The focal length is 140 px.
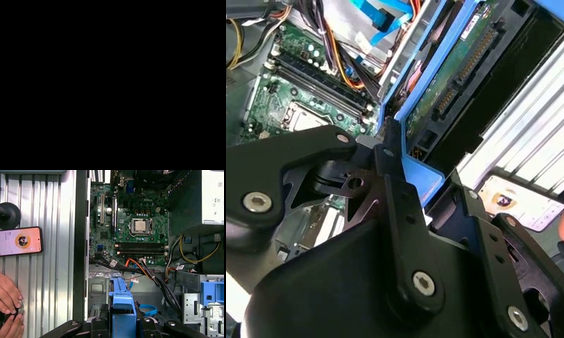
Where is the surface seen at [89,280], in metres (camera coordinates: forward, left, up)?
(0.423, 0.066, -0.076)

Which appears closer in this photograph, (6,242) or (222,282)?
(222,282)

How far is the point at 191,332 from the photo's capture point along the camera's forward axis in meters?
0.095

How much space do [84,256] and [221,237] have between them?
346 millimetres

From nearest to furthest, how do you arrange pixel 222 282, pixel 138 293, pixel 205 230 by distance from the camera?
pixel 222 282 < pixel 205 230 < pixel 138 293

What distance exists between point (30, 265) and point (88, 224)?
0.895 feet

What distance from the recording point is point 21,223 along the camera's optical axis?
42.1 cm

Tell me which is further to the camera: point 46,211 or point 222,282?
point 46,211

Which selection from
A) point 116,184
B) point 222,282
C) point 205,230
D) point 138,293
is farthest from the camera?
point 138,293

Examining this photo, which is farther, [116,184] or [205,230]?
[116,184]

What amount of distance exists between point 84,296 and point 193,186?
0.342 m

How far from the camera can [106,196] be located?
0.414 metres

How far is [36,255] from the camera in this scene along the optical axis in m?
0.422

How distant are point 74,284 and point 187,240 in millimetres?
374

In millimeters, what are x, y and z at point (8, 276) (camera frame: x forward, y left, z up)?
(416, 312, -62)

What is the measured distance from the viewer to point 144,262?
15.44 inches

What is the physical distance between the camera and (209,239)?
1.302 feet

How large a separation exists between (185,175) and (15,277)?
55.4cm

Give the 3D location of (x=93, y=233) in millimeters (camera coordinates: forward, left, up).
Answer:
(414, 53, 67)

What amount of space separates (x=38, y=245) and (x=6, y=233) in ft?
0.336

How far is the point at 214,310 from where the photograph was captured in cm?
27.8

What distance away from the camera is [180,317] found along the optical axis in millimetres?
304

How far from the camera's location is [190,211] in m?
0.324
